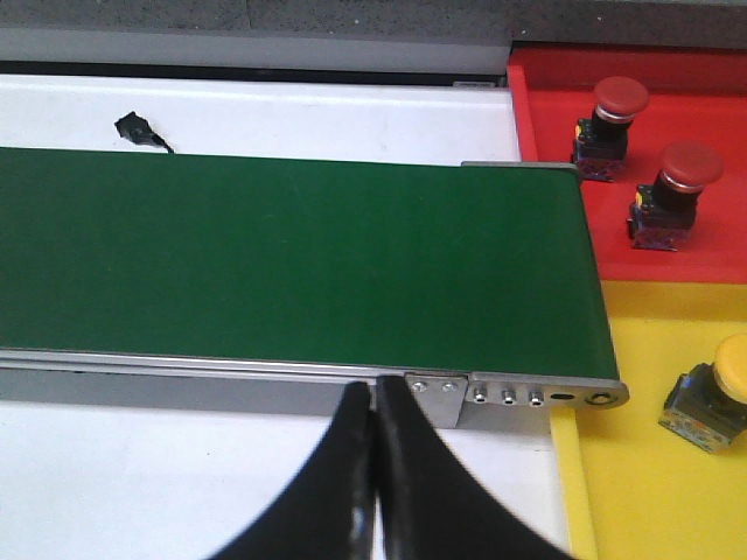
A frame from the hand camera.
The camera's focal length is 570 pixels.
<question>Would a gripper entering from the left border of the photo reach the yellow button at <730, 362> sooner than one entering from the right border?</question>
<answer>No.</answer>
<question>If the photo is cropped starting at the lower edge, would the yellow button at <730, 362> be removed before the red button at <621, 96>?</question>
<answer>Yes.</answer>
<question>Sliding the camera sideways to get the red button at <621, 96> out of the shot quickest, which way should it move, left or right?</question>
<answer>Left.</answer>
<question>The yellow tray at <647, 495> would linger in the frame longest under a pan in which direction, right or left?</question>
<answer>Right.</answer>
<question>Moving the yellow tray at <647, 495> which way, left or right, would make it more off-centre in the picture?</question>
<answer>Right.</answer>
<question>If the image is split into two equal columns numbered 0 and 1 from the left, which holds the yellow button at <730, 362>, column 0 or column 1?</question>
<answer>Column 1.</answer>
